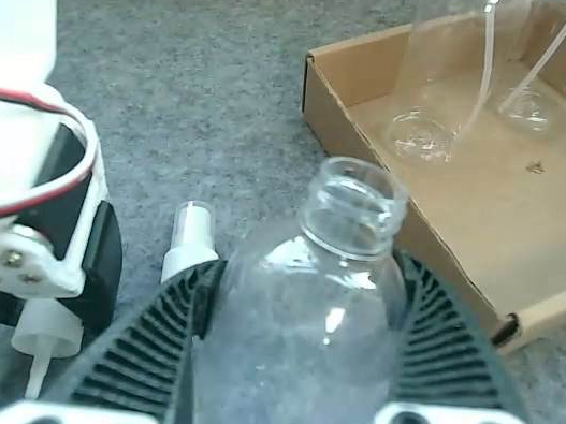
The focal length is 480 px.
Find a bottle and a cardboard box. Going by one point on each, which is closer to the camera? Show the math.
Bottle: pixel (295, 355), depth ~ 9.6 cm
Cardboard box: pixel (522, 237), depth ~ 21.6 cm
Depths: 9.6 < 21.6
Closer to the camera: bottle
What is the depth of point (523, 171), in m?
0.241
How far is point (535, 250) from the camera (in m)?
0.211
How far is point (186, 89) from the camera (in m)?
0.278
